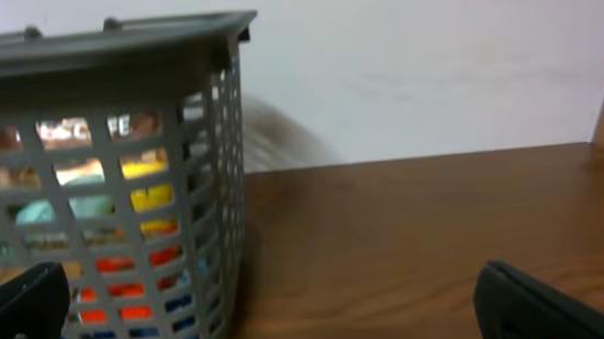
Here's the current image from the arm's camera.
Prompt: Which object, point (344, 4) or point (406, 305), has more distance to the camera?
Response: point (344, 4)

Prompt: Estimate how far point (369, 122) lies from point (355, 277) in the physical scene. [metres]
Response: 0.315

Prompt: What's the distance from my viewpoint to point (1, 275)? [metres]
Response: 0.223

